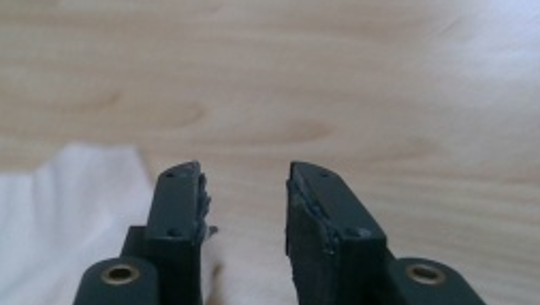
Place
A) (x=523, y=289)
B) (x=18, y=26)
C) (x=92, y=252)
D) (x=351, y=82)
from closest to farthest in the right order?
(x=523, y=289)
(x=92, y=252)
(x=351, y=82)
(x=18, y=26)

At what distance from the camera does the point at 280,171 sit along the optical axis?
0.548ft

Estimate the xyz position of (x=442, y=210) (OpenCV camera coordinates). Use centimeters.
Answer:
(5.3, 1.8, 15.2)

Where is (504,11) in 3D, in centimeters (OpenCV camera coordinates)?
(9.1, -5.5, 19.9)

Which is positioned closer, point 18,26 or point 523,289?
point 523,289

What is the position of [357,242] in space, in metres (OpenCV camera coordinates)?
(0.013, 0.014, 0.072)

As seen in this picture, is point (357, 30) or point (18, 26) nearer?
point (357, 30)

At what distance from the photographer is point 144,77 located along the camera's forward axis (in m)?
0.205

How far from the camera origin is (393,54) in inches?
7.61

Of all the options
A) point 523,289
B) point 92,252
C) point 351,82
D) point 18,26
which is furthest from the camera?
point 18,26

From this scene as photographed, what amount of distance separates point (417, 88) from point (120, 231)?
121 mm

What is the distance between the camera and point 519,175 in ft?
0.510

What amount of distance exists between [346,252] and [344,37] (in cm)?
14.6

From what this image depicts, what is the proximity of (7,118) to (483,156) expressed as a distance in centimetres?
19.6

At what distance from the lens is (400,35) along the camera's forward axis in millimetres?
199

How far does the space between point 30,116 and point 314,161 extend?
131 millimetres

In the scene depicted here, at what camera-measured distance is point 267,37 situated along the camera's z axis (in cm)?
20.9

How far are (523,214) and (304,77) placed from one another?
9.0 centimetres

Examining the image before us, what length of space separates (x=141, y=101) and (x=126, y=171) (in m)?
0.037

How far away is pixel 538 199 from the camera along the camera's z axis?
0.150 m

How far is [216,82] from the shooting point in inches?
7.78

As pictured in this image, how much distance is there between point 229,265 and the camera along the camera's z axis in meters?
0.148

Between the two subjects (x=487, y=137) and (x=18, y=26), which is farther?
(x=18, y=26)
